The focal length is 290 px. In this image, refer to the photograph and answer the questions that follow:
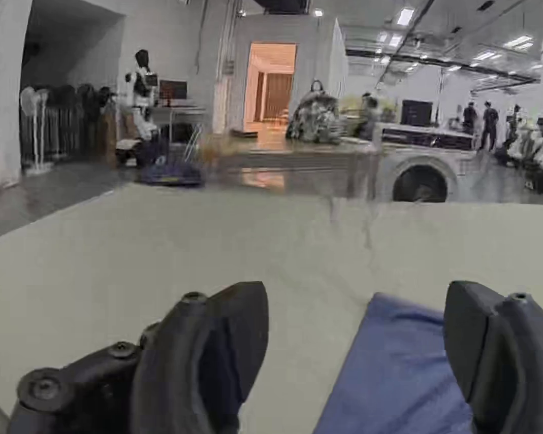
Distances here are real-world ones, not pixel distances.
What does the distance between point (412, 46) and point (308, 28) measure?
3.190m

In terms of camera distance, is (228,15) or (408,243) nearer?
(408,243)

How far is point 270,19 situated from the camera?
5.764 meters

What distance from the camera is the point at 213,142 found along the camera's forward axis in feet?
4.354

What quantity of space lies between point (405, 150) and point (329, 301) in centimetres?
127.4

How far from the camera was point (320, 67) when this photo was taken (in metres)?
5.826

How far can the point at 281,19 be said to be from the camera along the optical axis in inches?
224.26

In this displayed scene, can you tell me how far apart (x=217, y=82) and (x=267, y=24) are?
6.093 feet

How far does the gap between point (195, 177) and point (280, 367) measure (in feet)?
3.068

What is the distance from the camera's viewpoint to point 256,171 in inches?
50.65

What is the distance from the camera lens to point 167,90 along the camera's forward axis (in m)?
5.129

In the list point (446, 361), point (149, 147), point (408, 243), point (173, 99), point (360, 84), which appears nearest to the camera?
point (446, 361)

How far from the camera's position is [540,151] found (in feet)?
10.647

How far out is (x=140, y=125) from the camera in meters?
3.603

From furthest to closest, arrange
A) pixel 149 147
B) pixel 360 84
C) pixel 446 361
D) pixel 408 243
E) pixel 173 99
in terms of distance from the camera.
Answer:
pixel 360 84 > pixel 173 99 > pixel 149 147 > pixel 408 243 > pixel 446 361

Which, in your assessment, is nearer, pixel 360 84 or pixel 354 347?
pixel 354 347

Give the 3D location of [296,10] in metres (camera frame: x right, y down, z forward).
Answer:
(0.315, -4.584, 5.368)

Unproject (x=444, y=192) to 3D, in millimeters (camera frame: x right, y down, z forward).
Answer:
(1049, -122, 1546)

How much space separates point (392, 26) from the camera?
611.4 centimetres

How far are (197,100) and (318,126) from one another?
546.8 cm

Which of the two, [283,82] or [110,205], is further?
[283,82]

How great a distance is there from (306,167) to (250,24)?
250.57 inches

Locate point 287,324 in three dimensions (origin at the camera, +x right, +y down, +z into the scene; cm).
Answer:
(2.0, 18.7, 49.2)
